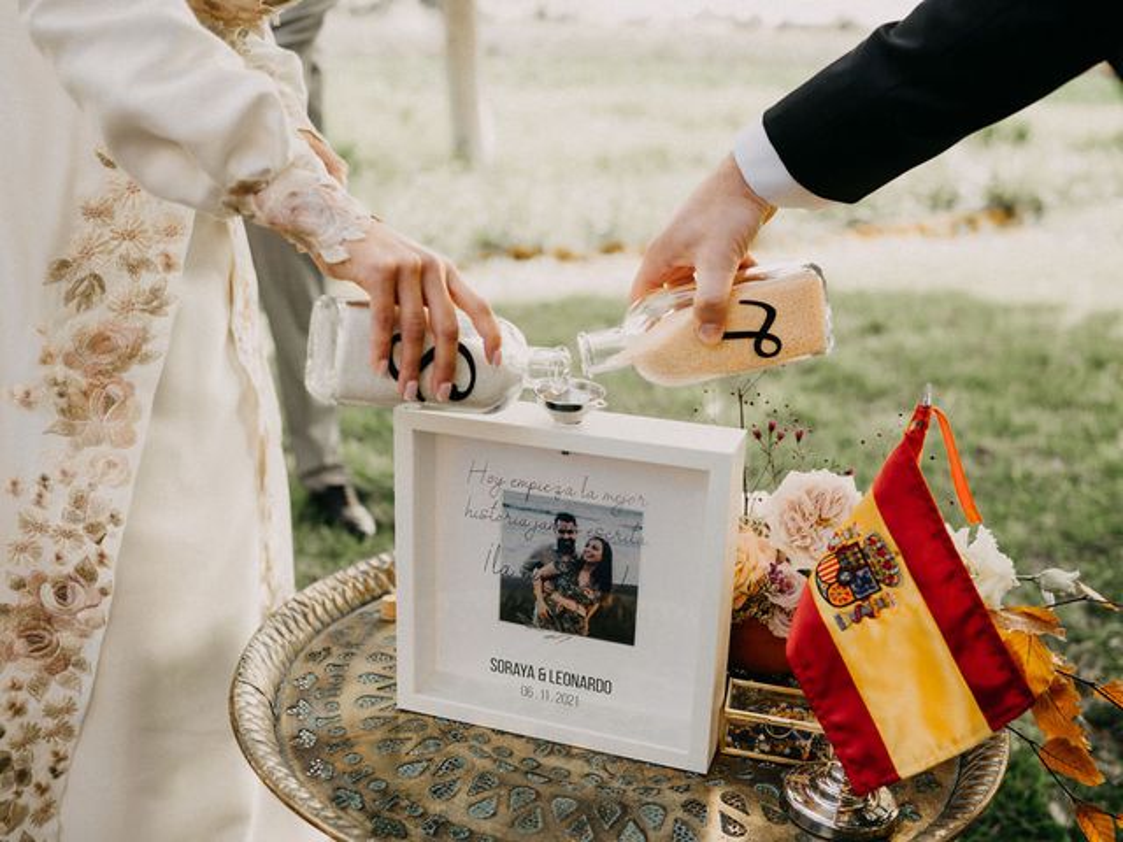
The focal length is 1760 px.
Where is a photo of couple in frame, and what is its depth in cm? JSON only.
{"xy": [571, 567], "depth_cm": 121.8}
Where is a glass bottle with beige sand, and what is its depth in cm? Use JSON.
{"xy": [746, 339], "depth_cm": 119.1}
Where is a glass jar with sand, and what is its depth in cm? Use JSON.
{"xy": [471, 376], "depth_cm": 118.9}
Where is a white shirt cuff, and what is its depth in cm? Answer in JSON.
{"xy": [771, 171], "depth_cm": 128.3}
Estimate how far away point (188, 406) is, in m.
1.324
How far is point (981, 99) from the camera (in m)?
1.257
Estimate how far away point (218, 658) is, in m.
1.380
